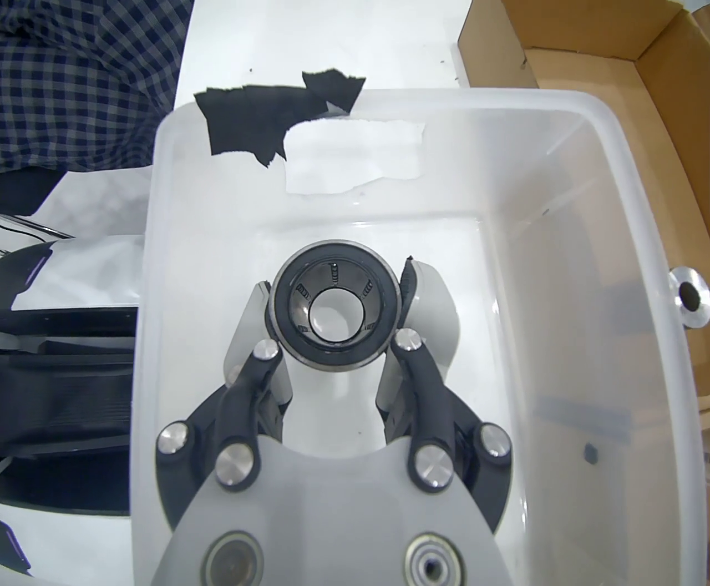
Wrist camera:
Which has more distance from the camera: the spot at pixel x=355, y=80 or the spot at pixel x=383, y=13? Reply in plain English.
the spot at pixel x=383, y=13

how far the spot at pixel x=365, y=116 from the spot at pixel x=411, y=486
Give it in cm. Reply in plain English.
Just about 12.6 cm.

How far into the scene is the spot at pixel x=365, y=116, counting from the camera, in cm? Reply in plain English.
11.0 cm or so.

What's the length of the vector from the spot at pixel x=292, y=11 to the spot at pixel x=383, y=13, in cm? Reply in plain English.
Estimated: 9.2 cm.

